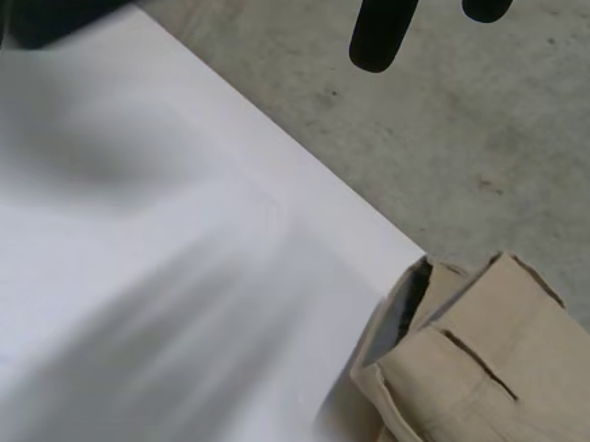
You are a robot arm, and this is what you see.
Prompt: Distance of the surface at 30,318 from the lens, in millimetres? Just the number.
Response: 259

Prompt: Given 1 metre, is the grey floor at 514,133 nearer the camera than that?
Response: Yes

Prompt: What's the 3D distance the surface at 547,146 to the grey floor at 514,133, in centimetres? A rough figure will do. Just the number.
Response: 4

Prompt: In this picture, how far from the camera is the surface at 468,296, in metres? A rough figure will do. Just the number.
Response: 0.34

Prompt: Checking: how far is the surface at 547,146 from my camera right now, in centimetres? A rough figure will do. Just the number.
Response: 59

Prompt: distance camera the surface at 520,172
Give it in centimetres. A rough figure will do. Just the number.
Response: 61

